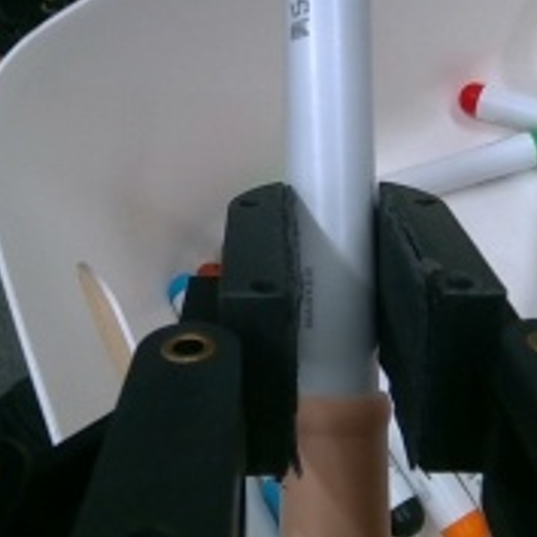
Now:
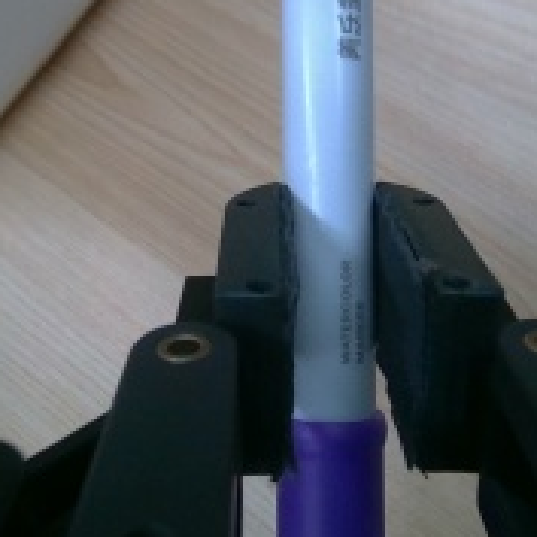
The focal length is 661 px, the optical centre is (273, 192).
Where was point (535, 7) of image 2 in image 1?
out of view
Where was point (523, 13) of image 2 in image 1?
out of view
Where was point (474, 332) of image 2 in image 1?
on the gripper
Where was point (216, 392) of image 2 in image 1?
on the gripper
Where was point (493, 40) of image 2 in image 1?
out of view
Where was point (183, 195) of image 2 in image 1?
out of view
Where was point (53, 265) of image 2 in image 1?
out of view
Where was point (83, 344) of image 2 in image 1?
out of view
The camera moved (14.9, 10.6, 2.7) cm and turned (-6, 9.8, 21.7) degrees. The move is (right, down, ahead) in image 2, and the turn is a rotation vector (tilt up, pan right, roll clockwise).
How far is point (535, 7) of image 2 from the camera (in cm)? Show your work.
Same point in image 1: out of view, so can't triangulate
Depth ≈ 18.7 cm
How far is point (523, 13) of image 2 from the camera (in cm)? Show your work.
Same point in image 1: out of view, so can't triangulate
Depth ≈ 18.8 cm
